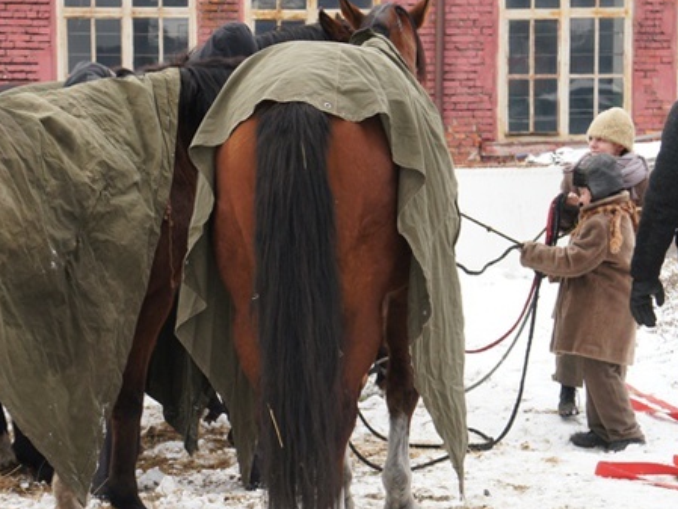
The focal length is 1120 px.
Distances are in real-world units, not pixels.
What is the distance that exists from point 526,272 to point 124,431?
7.11m

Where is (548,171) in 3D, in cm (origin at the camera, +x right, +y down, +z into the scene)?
(220, -87, 1187)

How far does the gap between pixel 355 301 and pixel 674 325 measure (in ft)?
17.9

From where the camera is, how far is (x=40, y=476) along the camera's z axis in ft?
15.9

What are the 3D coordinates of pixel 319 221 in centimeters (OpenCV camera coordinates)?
(-6, -10, 326)

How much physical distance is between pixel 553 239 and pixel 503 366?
1.88 metres

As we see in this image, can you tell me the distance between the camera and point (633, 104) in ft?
41.5

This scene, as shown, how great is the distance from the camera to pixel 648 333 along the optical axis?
8231mm

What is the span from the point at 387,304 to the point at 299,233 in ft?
1.79

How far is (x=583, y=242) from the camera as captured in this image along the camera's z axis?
541 cm

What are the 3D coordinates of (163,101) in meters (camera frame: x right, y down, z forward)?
(-0.68, -0.59, 4.31)

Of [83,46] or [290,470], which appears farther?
[83,46]

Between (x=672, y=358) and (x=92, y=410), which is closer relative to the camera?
(x=92, y=410)

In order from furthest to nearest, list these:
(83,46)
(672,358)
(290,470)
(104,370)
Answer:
(83,46)
(672,358)
(104,370)
(290,470)

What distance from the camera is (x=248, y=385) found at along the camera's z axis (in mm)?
3710

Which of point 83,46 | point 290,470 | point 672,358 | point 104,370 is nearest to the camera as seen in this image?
point 290,470

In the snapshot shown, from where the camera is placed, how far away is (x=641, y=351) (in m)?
7.80

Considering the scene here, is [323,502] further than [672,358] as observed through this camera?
No

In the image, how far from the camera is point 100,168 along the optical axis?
392 centimetres

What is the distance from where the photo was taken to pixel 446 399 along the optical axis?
3.70m

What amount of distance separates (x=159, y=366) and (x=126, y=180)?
1.14m

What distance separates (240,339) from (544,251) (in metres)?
2.33

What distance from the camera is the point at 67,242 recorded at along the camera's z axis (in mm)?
3757
